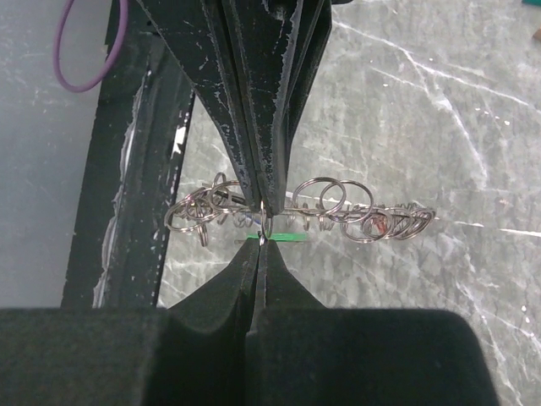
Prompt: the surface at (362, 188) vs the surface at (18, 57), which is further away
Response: The surface at (18, 57).

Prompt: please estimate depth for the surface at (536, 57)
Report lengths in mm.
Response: Around 342 mm.

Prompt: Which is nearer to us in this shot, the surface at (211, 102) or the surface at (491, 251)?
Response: The surface at (211, 102).

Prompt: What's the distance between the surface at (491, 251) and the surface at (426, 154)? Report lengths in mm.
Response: Around 110 mm.

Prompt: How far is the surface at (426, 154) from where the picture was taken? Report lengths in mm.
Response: Around 359 mm.

